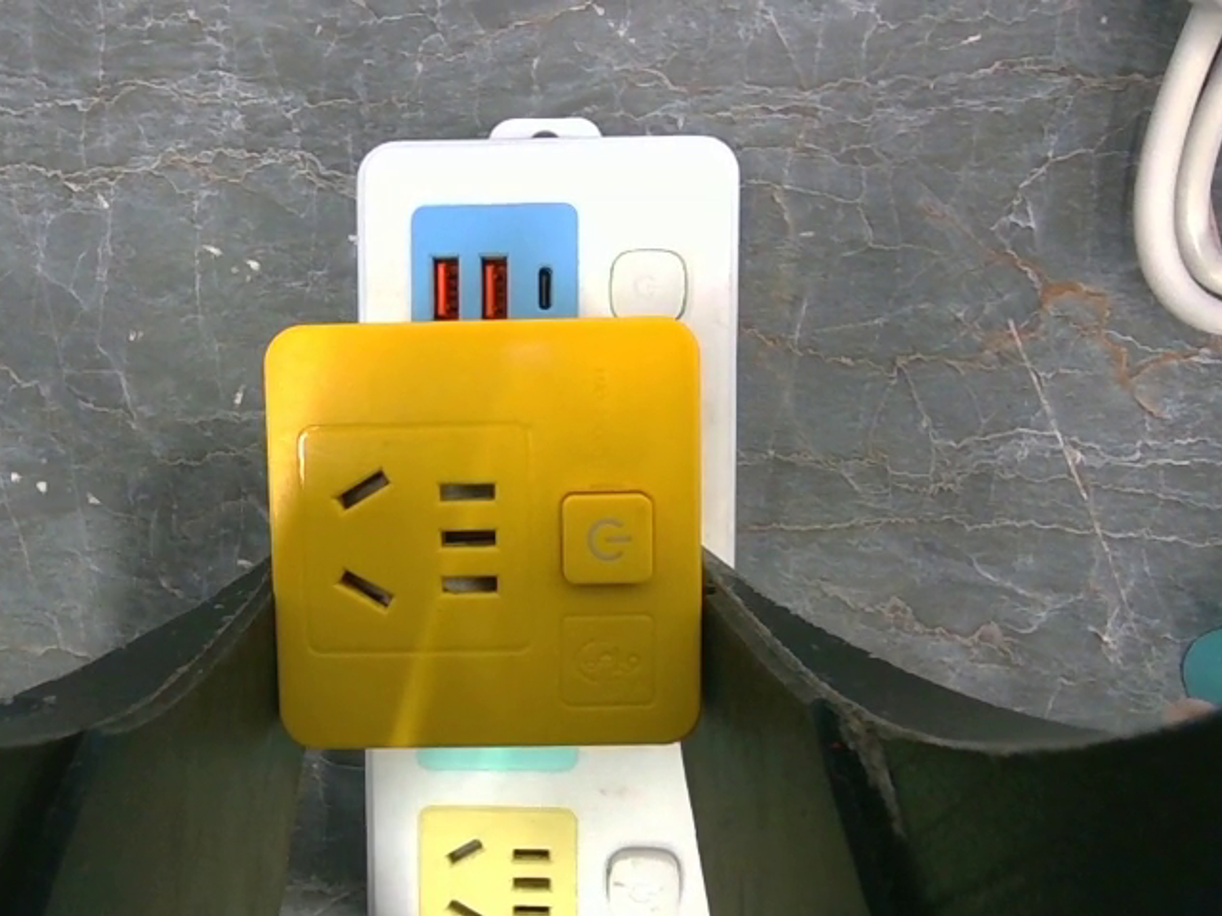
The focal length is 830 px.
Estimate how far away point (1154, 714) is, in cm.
19.7
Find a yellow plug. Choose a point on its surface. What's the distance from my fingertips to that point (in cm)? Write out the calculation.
Where the fingertips would meet: pixel (493, 555), depth ≈ 15.0 cm
Yellow plug: pixel (486, 440), depth ≈ 11.4 cm
Forward = object depth - fingertip depth = 11.4 - 15.0 = -3.6 cm
Right of the fingertips ≈ -0.1 cm
Down from the fingertips ≈ -2.0 cm
Total distance = √(forward² + right² + down²) = √((-3.6)² + (-0.1)² + (-2.0)²) = 4.1 cm
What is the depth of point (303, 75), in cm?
19.7
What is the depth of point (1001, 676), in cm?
19.8
